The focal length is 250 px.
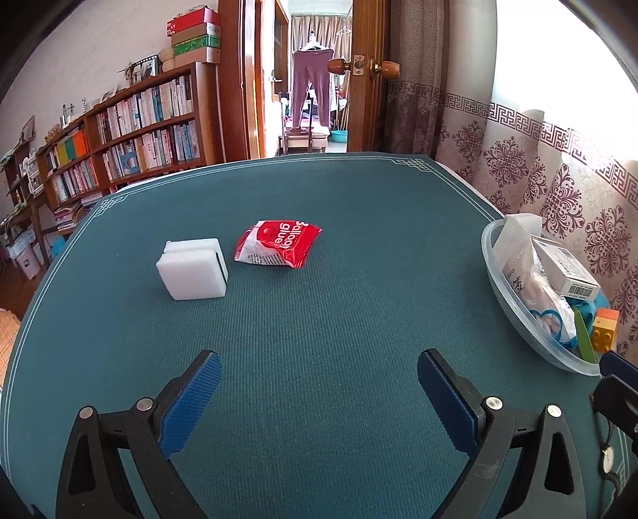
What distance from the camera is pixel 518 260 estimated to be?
0.561 ft

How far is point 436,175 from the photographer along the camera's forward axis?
0.412m

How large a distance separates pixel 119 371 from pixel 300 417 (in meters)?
0.152

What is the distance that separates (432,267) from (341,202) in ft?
0.487

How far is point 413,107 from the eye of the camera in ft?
2.151

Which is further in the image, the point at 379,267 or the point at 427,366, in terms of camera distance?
the point at 379,267

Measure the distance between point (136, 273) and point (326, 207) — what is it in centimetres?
24.4

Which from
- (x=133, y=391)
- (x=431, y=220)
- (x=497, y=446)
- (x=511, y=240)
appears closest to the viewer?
(x=497, y=446)

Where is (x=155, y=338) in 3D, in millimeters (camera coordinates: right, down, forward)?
(-136, 48, 166)

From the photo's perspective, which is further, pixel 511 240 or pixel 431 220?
pixel 431 220

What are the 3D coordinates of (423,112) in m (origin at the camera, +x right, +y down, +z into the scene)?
(0.352, -0.577, 0.647)

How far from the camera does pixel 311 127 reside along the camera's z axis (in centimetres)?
249.4

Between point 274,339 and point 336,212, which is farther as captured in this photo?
point 336,212

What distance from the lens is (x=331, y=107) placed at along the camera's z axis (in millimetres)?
2080

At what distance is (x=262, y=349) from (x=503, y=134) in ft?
2.169

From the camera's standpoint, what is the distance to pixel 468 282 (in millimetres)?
216

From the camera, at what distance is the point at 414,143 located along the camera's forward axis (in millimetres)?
737

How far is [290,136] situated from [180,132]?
2.161 m

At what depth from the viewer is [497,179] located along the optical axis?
0.471 meters

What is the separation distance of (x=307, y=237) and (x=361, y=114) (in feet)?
1.506

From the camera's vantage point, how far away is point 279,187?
34.2 centimetres

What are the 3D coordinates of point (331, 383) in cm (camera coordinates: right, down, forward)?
(0.7, 6.7, 15.0)

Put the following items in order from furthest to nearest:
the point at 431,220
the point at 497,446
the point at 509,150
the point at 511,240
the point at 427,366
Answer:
1. the point at 509,150
2. the point at 431,220
3. the point at 511,240
4. the point at 427,366
5. the point at 497,446
